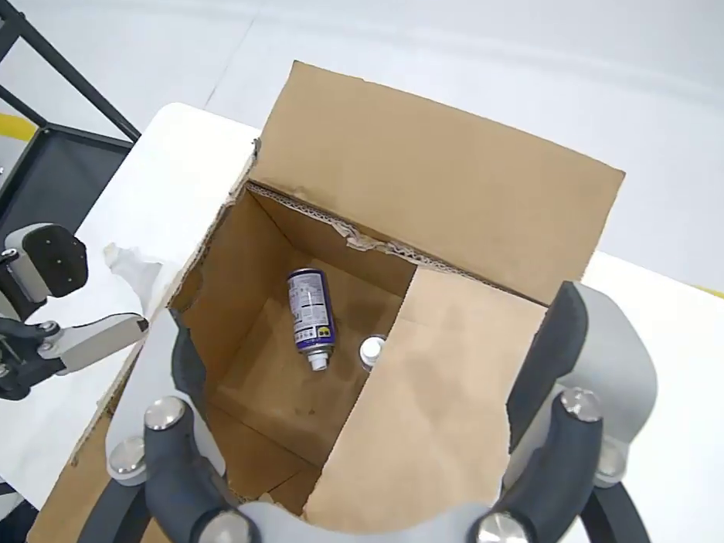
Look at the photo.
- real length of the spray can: 12.1 cm
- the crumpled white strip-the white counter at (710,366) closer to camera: the white counter
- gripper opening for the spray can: 4.5 cm
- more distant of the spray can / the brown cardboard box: the spray can
